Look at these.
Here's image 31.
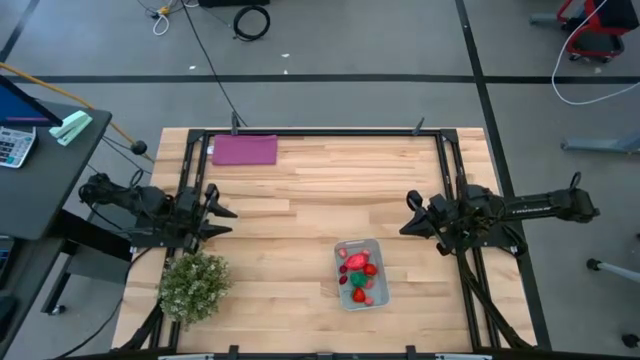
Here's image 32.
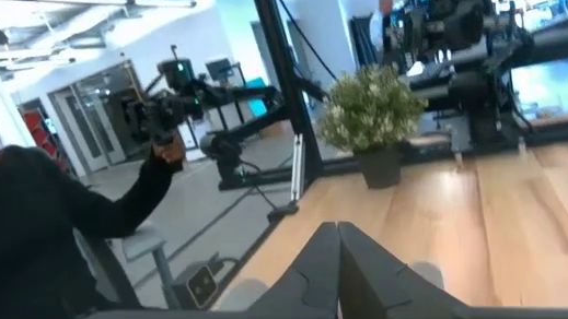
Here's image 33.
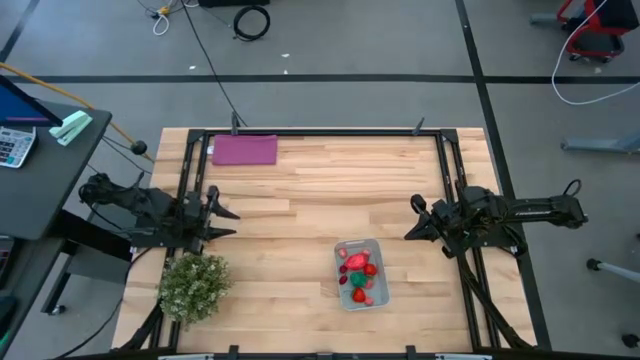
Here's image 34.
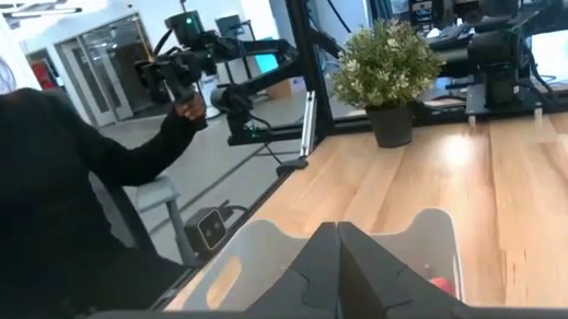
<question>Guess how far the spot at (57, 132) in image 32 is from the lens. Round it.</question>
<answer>190 inches</answer>
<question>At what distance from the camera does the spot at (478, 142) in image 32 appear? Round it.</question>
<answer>26 inches</answer>
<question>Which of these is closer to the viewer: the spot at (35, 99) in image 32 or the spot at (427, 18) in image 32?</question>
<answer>The spot at (427, 18) in image 32</answer>
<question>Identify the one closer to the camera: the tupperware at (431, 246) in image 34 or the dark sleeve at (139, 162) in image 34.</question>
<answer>The tupperware</answer>
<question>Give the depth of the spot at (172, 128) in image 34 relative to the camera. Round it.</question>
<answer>30 inches</answer>
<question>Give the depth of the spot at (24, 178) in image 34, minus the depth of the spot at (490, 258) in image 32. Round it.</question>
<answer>11 inches</answer>
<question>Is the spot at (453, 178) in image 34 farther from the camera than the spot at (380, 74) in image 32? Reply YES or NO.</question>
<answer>NO</answer>
